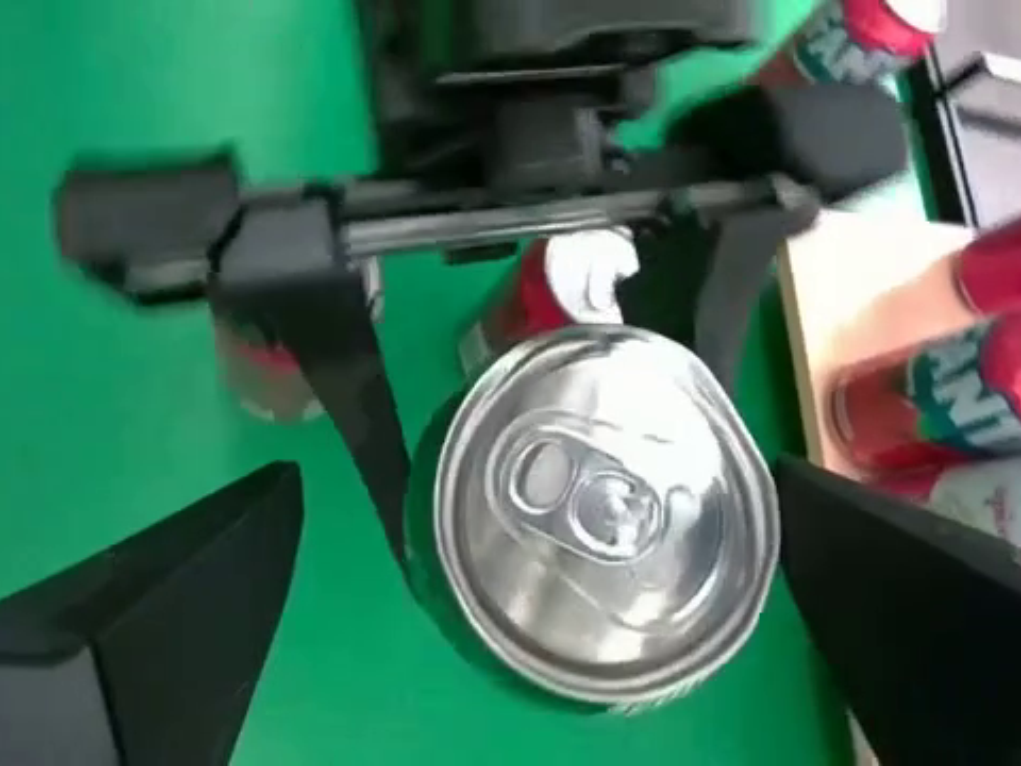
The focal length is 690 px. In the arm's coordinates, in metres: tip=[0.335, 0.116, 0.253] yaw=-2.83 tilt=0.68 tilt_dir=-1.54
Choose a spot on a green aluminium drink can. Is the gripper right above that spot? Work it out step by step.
Green aluminium drink can: at (594, 520)
Spot straight below the gripper: (550, 497)
Offset right in the picture ≈ 0.004 m
Offset up in the picture ≈ -0.004 m
Picture right, in the arm's axes = (cos(yaw), sin(yaw)) = (cos(-2.83), sin(-2.83)) = (-0.952, -0.307)
Picture up, in the arm's axes = (-sin(yaw), cos(yaw)) = (0.307, -0.952)
Move = offset right · picture right + offset up · picture up = 0.004 · (-0.952, -0.307) + (-0.004) · (0.307, -0.952) = (-0.005, 0.003) m
Target = tip + move = (0.335, 0.116) + (-0.005, 0.003) = (0.330, 0.119) m
Length of the move = √((-0.005)² + 0.003²) = 0.006 m
Lined up (within 0.02 m)? 0.006 < 0.02, so yes
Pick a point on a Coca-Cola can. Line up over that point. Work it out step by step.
Coca-Cola can: at (556, 294)
Spot straight below the gripper: (550, 497)
Offset right in the picture ≈ 0.051 m
Offset up in the picture ≈ 0.101 m
Picture right, in the arm's axes = (cos(yaw), sin(yaw)) = (cos(-2.83), sin(-2.83)) = (-0.952, -0.307)
Picture up, in the arm's axes = (-sin(yaw), cos(yaw)) = (0.307, -0.952)
Move = offset right · picture right + offset up · picture up = 0.051 · (-0.952, -0.307) + 0.101 · (0.307, -0.952) = (-0.018, -0.112) m
Target = tip + move = (0.335, 0.116) + (-0.018, -0.112) = (0.317, 0.004) m
Length of the move = √((-0.018)² + (-0.112)²) = 0.113 m
Lined up to begin with (within 0.02 m)? 0.113 ≥ 0.02, so no
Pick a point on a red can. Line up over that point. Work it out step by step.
Red can: at (1019, 386)
Spot straight below the gripper: (550, 497)
Offset right in the picture ≈ 0.260 m
Offset up in the picture ≈ 0.072 m
Picture right, in the arm's axes = (cos(yaw), sin(yaw)) = (cos(-2.83), sin(-2.83)) = (-0.952, -0.307)
Picture up, in the arm's axes = (-sin(yaw), cos(yaw)) = (0.307, -0.952)
Move = offset right · picture right + offset up · picture up = 0.260 · (-0.952, -0.307) + 0.072 · (0.307, -0.952) = (-0.225, -0.148) m
Target = tip + move = (0.335, 0.116) + (-0.225, -0.148) = (0.110, -0.032) m
Length of the move = √((-0.225)² + (-0.148)²) = 0.269 m
Lined up to begin with (within 0.02 m)? 0.269 ≥ 0.02, so no
